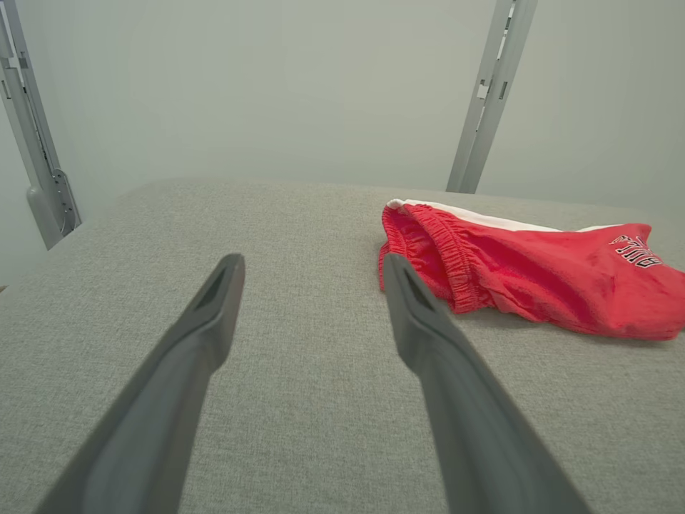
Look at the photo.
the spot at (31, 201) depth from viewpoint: 26 in
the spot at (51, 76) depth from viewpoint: 27 in
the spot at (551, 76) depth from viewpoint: 29 in
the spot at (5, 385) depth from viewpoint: 8 in
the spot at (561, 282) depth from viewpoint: 12 in
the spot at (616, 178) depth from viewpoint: 34 in
